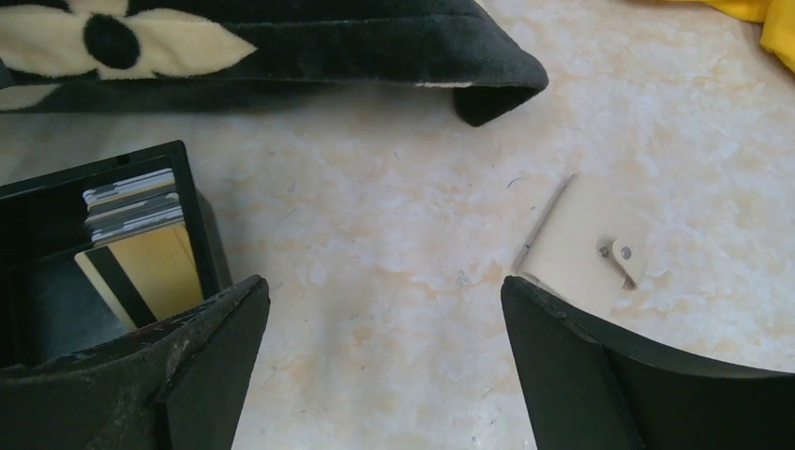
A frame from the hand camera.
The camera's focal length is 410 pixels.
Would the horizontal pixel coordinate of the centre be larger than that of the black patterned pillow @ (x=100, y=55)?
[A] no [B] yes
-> B
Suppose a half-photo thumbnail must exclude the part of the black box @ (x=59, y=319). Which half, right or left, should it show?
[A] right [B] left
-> A
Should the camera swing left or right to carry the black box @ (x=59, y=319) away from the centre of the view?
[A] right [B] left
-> A
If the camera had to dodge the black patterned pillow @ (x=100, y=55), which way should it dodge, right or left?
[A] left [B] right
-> B
